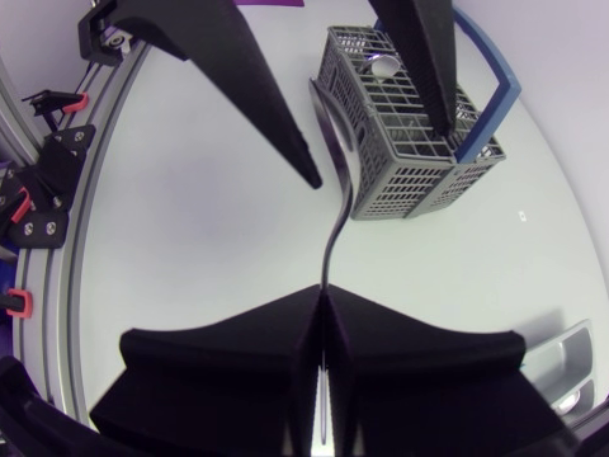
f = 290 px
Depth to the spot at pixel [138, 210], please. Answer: 28.5 cm
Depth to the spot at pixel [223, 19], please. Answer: 5.6 cm
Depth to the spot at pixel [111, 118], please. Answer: 30.9 cm
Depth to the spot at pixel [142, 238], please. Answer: 27.4 cm
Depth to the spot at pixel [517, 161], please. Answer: 42.8 cm
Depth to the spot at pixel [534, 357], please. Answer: 27.1 cm
